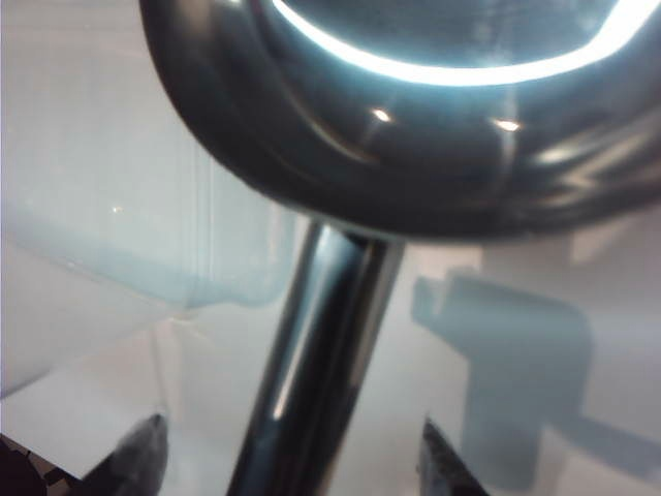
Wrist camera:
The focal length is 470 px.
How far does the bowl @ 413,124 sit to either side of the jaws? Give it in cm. right by 2.7 centimetres
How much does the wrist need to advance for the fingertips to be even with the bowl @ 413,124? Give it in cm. 5.7 centimetres
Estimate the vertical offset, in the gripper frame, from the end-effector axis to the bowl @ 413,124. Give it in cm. up by 4.6 centimetres
